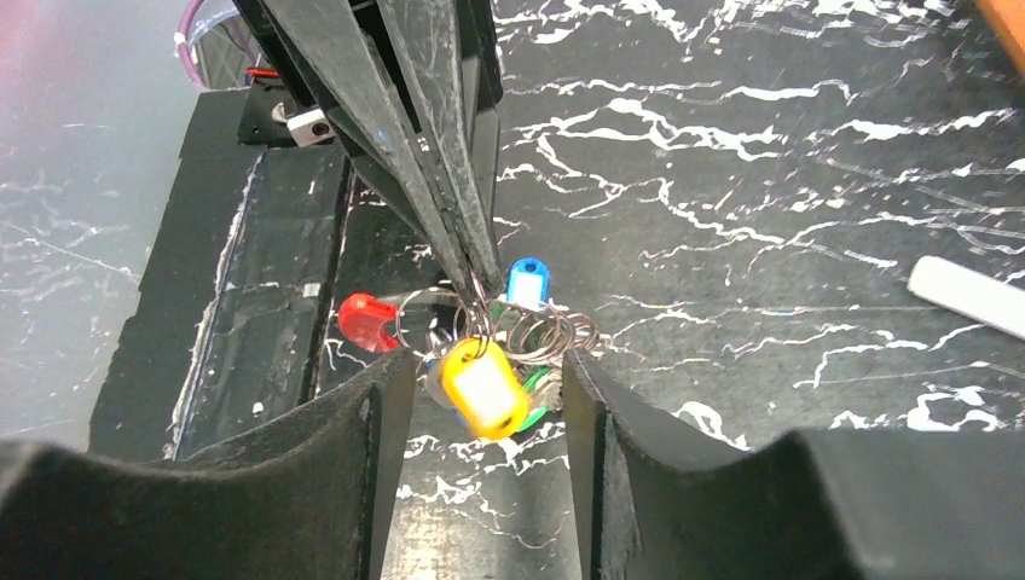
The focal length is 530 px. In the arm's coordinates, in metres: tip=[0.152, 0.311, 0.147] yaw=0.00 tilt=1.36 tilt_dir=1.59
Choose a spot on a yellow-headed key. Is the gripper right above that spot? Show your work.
Yellow-headed key: at (481, 386)
Spot straight below the gripper: (487, 362)
Offset right in the image ≈ -0.002 m
Offset up in the image ≈ -0.006 m
Image right, in the arm's axes = (cos(yaw), sin(yaw)) = (cos(0.00), sin(0.00)) = (1.000, 0.000)
Image up, in the arm's axes = (-sin(yaw), cos(yaw)) = (0.000, 1.000)
Move = offset right · image right + offset up · image up = -0.002 · (1.000, 0.000) + (-0.006) · (0.000, 1.000) = (-0.002, -0.006) m
Target = tip + move = (0.152, 0.311) + (-0.002, -0.006) = (0.150, 0.305) m
Length of the move = √((-0.002)² + (-0.006)²) = 0.006 m
Lined up (within 0.02 m)? 0.006 < 0.02, so yes
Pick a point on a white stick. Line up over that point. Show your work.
White stick: at (984, 299)
Spot straight below the gripper: (487, 362)
Offset right in the image ≈ 0.247 m
Offset up in the image ≈ 0.070 m
Image right, in the arm's axes = (cos(yaw), sin(yaw)) = (cos(0.00), sin(0.00)) = (1.000, 0.000)
Image up, in the arm's axes = (-sin(yaw), cos(yaw)) = (0.000, 1.000)
Move = offset right · image right + offset up · image up = 0.247 · (1.000, 0.000) + 0.070 · (0.000, 1.000) = (0.247, 0.070) m
Target = tip + move = (0.152, 0.311) + (0.247, 0.070) = (0.399, 0.381) m
Length of the move = √(0.247² + 0.070²) = 0.257 m
Lined up before moving (within 0.02 m)? 0.257 ≥ 0.02, so no
